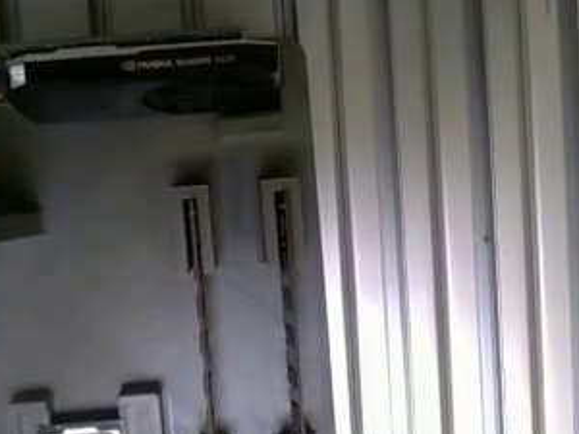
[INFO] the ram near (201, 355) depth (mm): 317
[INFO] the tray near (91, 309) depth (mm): 313
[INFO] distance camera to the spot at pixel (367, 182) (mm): 327
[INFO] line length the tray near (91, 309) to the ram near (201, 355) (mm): 50
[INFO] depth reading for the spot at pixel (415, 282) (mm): 331
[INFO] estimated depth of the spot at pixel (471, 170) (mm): 331
